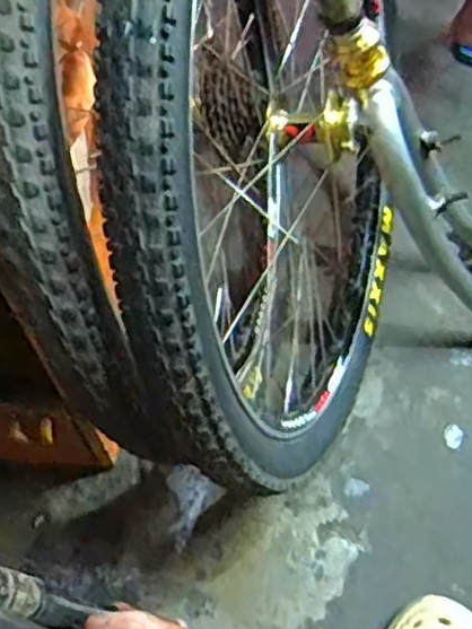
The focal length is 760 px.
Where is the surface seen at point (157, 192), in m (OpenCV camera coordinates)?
(-0.043, -0.067, 0.412)

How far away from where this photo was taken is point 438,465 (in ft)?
2.92

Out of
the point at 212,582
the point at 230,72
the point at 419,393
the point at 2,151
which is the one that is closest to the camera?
the point at 2,151

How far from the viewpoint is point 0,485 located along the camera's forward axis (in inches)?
33.35

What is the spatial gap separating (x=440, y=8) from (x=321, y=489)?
894 mm

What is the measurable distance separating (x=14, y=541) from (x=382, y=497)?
0.42 metres

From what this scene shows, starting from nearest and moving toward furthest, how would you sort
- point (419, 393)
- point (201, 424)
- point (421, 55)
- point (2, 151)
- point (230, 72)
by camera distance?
1. point (2, 151)
2. point (201, 424)
3. point (230, 72)
4. point (419, 393)
5. point (421, 55)

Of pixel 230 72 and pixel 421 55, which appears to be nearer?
pixel 230 72

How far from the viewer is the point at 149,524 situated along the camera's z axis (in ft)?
2.83

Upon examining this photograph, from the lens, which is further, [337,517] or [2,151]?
[337,517]

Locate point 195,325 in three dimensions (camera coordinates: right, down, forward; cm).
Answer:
(-2.4, 0.7, 45.3)

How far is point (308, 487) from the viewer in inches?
34.28

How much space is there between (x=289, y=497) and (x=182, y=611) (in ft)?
0.55

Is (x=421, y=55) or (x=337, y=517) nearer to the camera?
(x=337, y=517)

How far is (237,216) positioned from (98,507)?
0.42 meters

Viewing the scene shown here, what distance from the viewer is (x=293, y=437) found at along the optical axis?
2.233 feet

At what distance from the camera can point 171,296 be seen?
44.0 cm

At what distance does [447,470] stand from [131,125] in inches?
24.93

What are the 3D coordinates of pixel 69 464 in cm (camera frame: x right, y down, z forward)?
(-19.0, 17.1, 86.9)

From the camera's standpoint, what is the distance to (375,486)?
0.88 m

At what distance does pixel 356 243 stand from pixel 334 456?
0.26m

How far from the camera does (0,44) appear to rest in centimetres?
40.9

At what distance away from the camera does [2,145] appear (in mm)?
423
